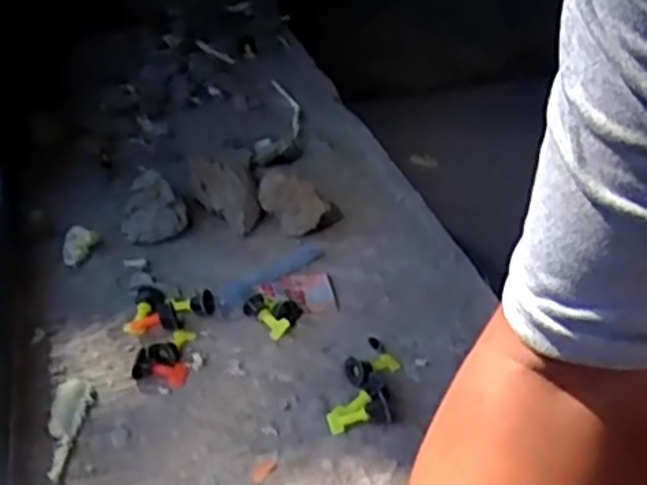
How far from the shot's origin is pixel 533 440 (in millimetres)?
357

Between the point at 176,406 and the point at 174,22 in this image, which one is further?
the point at 174,22

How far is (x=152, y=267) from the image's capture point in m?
1.077

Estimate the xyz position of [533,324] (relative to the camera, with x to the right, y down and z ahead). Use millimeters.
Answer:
(95, 37, 360)

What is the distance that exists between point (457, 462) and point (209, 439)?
0.495 meters

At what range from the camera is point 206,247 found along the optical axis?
111.6 centimetres

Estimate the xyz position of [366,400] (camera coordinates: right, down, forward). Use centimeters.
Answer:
(4.5, 16.6, 84.0)

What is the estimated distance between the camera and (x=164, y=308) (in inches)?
38.56

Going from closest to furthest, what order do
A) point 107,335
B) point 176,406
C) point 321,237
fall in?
point 176,406 → point 107,335 → point 321,237

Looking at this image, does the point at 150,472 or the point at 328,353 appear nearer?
the point at 150,472

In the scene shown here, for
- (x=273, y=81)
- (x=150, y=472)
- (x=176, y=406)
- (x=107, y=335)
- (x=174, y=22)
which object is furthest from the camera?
(x=174, y=22)

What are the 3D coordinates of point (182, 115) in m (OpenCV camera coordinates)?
(-0.251, -0.226, 1.453)

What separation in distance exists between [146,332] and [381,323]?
27.9cm

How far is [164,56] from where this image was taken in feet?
5.437

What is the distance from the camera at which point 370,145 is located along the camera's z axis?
1382 millimetres

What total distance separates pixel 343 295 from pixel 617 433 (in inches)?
26.56

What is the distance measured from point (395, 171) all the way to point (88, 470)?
0.719 meters

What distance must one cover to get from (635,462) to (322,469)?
1.498 feet

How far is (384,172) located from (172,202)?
1.186ft

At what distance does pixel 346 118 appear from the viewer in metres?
1.465

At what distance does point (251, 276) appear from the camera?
3.366 feet

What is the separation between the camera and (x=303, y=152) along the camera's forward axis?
134.8cm

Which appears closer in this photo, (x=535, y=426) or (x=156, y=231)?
(x=535, y=426)
